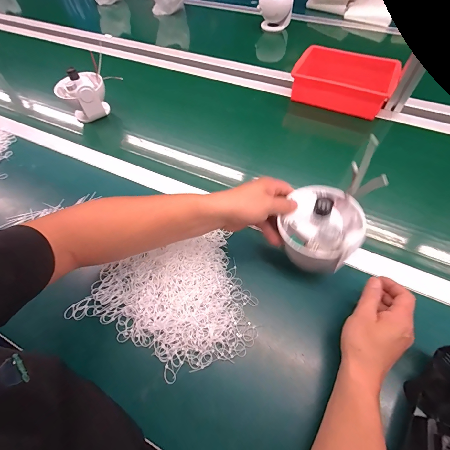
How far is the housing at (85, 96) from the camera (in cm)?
64.9
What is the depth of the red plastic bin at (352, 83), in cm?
65.9
